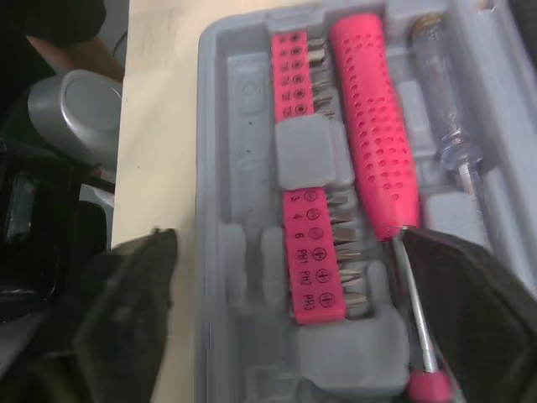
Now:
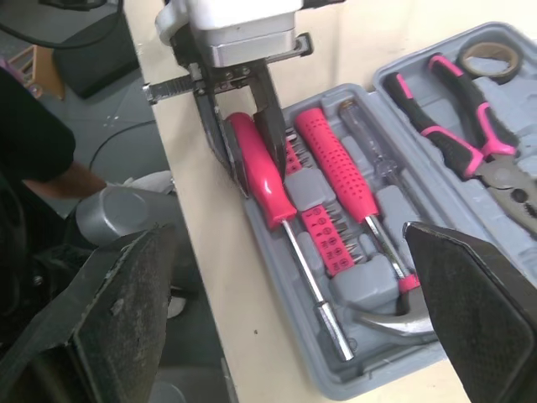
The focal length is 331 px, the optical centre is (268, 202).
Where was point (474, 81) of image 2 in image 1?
out of view
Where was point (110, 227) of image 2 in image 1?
[66, 122]
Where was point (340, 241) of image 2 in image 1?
[333, 259]
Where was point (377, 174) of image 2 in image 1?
[440, 162]
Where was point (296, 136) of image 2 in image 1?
[324, 55]
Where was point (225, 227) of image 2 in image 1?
[164, 175]
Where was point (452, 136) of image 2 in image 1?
out of view
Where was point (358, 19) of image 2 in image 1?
out of view
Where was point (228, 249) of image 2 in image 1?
[157, 212]
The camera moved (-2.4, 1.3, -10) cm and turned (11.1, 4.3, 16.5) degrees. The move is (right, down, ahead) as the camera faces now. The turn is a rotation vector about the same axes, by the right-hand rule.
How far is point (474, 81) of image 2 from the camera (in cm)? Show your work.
Same point in image 1: out of view, so can't triangulate
Depth ~ 25.7 cm
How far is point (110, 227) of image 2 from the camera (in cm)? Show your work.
Same point in image 1: (66, 122)
Lens distortion: small
Without the rotation = (66, 122) rotated by (-11.1, -4.3, -16.5) degrees = (27, 251)
Parallax in x = 27 - 110 = -83 px
Pixels from centre = 27 - 268 = -241 px
Depth = (focal length * move right - pixels from centre * move ahead) / parallax = (331 * (-2.4) - (-241) * (-10)) / (-83) = (-794.4 - 2410) / (-83) = -3204.4 / (-83) = 38.6 cm
